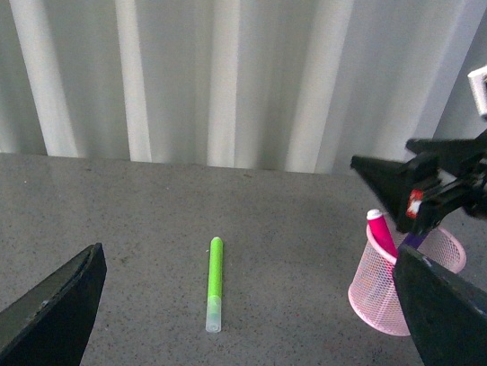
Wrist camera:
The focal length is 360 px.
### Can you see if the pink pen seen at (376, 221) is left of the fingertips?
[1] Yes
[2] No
[2]

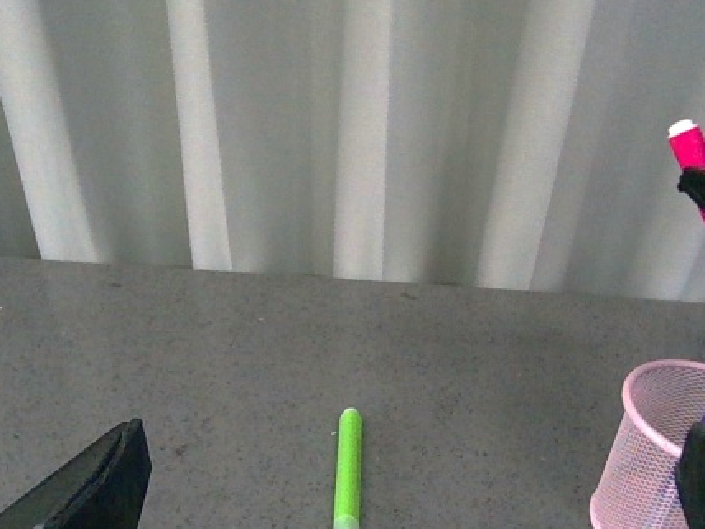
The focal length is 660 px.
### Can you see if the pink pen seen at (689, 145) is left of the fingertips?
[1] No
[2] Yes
[1]

